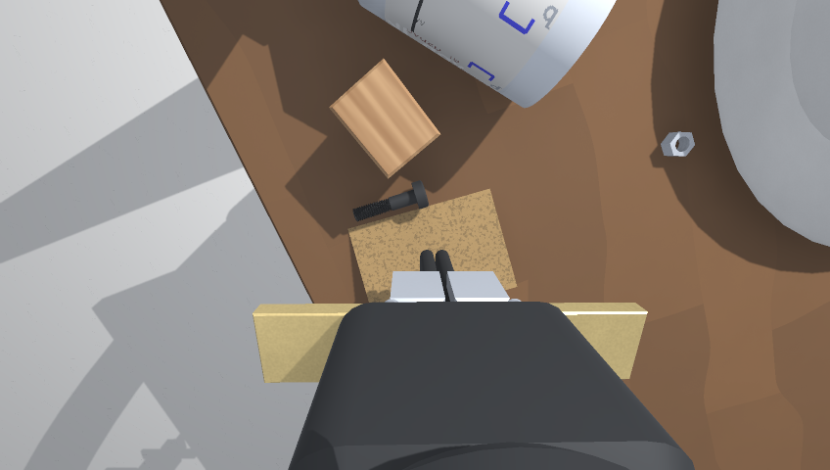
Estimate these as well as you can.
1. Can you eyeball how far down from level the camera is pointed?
76°
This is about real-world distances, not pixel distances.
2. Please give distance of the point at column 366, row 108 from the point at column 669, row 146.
0.169 meters
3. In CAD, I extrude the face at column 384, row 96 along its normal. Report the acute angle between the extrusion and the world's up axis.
0°
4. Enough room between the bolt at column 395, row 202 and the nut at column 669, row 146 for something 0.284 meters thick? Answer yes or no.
No
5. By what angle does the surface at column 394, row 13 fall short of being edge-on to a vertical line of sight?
12°
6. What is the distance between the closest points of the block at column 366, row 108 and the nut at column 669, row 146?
0.133 meters
